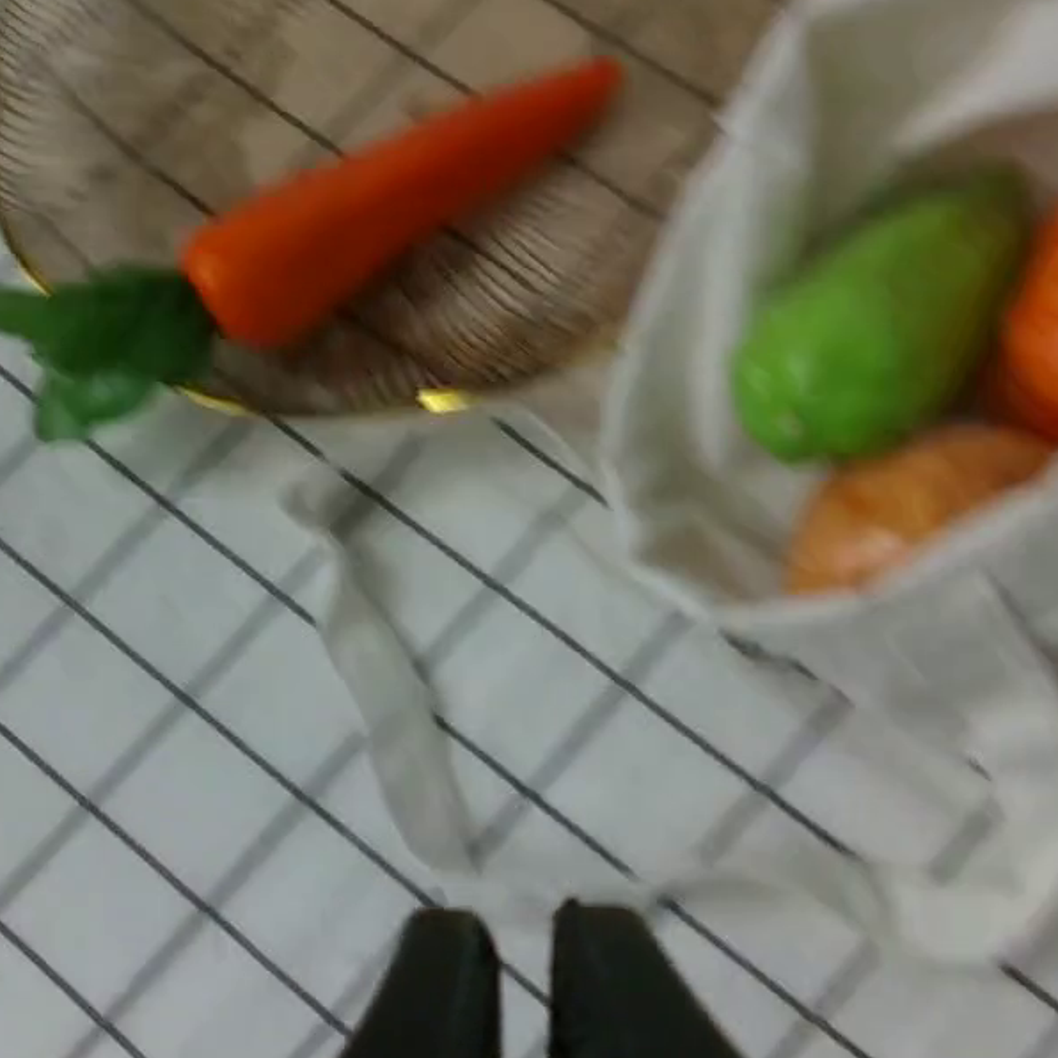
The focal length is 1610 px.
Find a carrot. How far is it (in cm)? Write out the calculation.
Position in the image: (292, 254)
Edge pixels: (37, 362), (551, 157)
Size in pixels = sqrt((551 - 37)^2 + (362 - 157)^2) = 553 px
Physical size ≈ 16.5 cm
Depth = focal length * physical size / size in pixels = 1610 * 16.5 / 553 = 48.0 cm
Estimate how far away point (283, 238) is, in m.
0.44
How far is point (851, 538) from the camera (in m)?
0.37
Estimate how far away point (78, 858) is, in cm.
44.9
